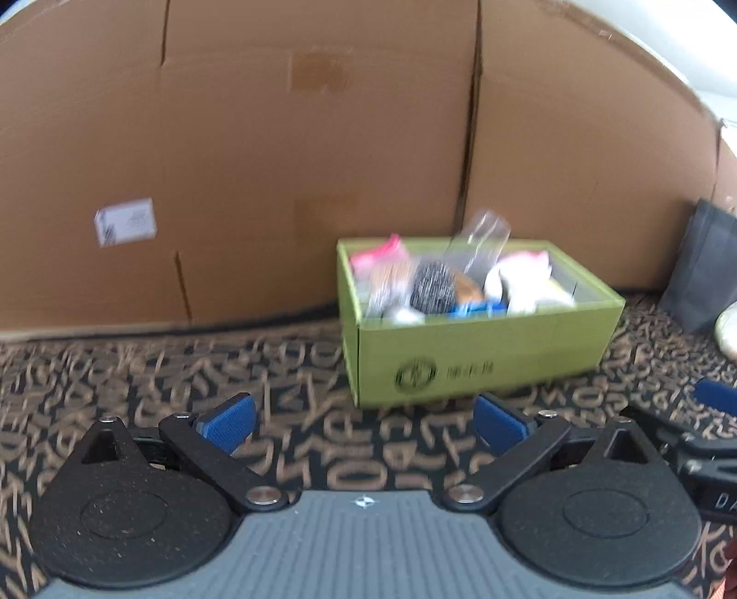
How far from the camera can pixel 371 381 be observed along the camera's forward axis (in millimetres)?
243

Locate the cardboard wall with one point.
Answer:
(277,161)

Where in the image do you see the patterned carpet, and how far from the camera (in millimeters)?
(184, 369), 293 millimeters

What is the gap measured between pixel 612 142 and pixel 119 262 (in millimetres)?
638

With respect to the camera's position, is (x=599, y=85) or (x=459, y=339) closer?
(x=459, y=339)

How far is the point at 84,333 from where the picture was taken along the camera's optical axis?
322 mm

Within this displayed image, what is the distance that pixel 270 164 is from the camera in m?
0.304

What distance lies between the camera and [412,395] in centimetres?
25.7

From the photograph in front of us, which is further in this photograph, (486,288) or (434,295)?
(486,288)

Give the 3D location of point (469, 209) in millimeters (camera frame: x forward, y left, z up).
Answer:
(365, -117, 116)

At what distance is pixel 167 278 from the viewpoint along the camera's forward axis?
0.333 m

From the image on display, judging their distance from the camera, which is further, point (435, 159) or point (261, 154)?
point (435, 159)

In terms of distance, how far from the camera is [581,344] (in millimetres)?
262

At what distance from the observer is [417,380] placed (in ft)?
0.817

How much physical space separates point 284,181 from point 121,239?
0.191 m

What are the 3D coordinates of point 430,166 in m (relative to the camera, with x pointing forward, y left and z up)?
(0.340, -0.070, 0.156)

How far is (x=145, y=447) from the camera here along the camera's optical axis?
0.078 meters

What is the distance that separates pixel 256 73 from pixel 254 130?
0.193 ft

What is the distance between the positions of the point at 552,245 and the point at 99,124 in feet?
1.762
